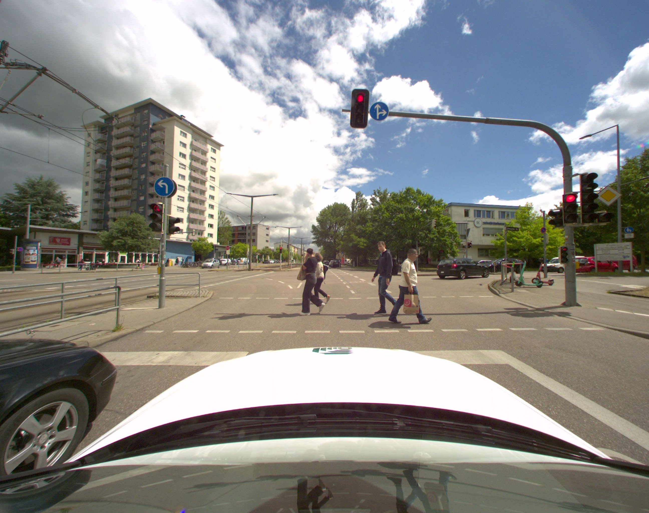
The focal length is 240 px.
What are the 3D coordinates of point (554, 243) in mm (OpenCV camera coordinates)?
(32128, -1671, 34610)

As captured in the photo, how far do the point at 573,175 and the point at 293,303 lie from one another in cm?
893

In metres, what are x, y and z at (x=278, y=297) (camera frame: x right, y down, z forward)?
(-1.95, 1.59, 9.28)

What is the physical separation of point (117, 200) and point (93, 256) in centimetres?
3090

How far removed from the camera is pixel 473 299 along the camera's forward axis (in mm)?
8273

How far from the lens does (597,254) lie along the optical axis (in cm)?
1694

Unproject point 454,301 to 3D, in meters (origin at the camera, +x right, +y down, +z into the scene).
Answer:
(4.09, 1.51, 7.89)

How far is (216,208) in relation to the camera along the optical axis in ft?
236

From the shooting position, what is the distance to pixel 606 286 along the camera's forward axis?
11788 millimetres

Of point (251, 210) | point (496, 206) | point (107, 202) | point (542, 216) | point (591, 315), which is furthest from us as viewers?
point (107, 202)

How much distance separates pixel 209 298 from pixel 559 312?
10.7 meters

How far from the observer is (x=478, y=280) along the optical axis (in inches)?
568

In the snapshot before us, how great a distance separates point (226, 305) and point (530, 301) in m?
9.44

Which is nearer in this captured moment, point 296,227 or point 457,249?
point 457,249

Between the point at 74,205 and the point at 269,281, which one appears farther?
the point at 74,205

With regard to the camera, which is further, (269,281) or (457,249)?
(457,249)

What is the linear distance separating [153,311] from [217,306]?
1632mm

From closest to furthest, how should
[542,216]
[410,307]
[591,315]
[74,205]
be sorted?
[410,307] < [591,315] < [542,216] < [74,205]

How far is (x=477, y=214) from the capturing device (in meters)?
40.2

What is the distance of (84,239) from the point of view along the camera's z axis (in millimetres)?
42366

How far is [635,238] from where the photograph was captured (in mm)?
16622

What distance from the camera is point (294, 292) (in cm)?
1042

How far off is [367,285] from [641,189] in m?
20.3
